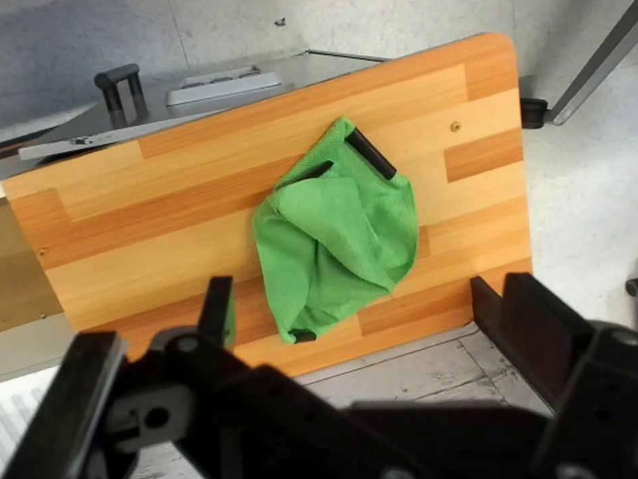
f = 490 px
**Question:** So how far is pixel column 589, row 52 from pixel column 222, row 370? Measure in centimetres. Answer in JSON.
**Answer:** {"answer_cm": 115.6}

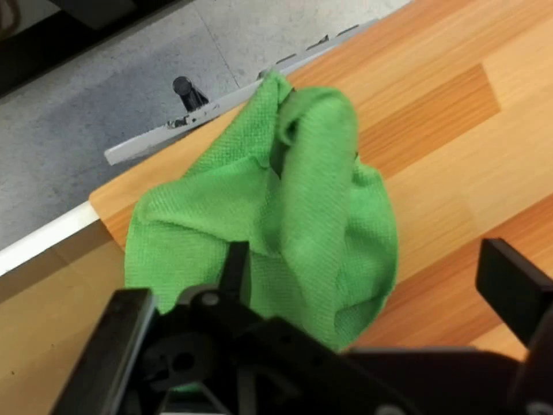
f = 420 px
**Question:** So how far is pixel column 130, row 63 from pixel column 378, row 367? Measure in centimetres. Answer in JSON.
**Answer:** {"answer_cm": 80.8}

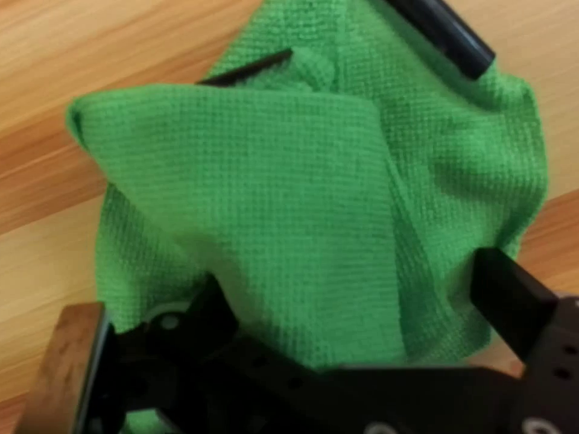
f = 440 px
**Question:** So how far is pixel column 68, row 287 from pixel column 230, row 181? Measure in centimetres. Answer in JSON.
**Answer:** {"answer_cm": 10.1}

